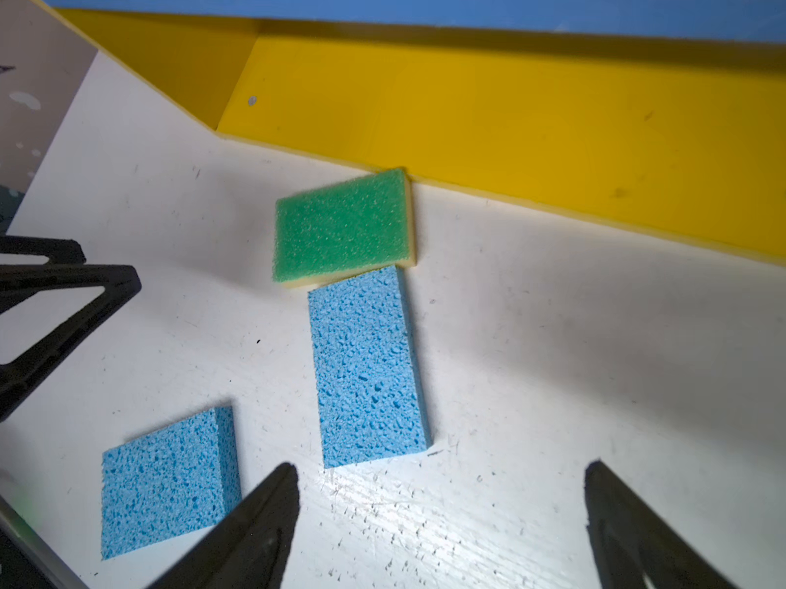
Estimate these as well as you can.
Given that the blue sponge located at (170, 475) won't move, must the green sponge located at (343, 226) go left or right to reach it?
left

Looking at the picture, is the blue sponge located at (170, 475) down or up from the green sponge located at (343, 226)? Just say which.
down

